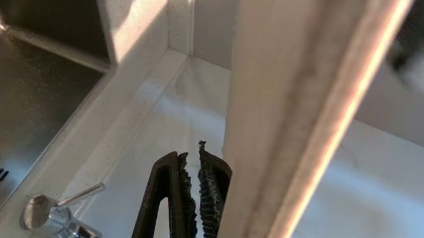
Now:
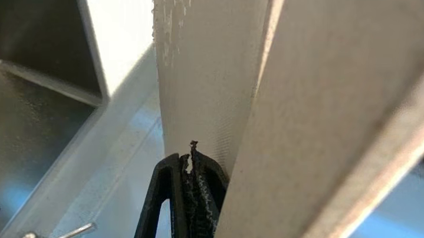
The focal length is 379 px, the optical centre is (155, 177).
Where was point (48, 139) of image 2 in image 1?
[56, 104]
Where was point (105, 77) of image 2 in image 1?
[114, 43]
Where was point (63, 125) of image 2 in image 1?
[71, 90]
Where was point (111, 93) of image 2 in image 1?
[120, 59]
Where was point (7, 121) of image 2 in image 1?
[15, 86]
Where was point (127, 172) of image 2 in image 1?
[134, 141]
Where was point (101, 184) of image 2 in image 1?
[109, 152]
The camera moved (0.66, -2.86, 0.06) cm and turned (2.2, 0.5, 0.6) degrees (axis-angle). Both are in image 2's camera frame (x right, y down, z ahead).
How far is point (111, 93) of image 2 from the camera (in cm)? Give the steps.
In image 1: (120, 59)
Lens distortion: small
Corrected for the turn = (120, 59) rotated by (-2.2, -0.5, -0.6) degrees = (116, 75)
Parallax in y = 75 − 93 = -18 px
Pixels from centre = 75 − 177 = -102 px
Depth = (focal length × move down − pixels from centre × move ahead) ÷ parallax = (379 × (-2.86) − (-102) × 0.06) ÷ (-18) = (-1083.94 − (-6.12)) ÷ (-18) = -1077.82 ÷ (-18) = 59.9 cm
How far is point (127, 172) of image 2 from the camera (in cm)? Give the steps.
In image 1: (134, 141)
Lens distortion: small
Corrected for the turn = (134, 141) rotated by (-2.2, -0.5, -0.6) degrees = (130, 156)
Parallax in y = 156 − 172 = -16 px
Pixels from centre = 156 − 177 = -21 px
Depth = (focal length × move down − pixels from centre × move ahead) ÷ parallax = (379 × (-2.86) − (-21) × 0.06) ÷ (-16) = (-1083.94 − (-1.26)) ÷ (-16) = -1082.68 ÷ (-16) = 67.7 cm
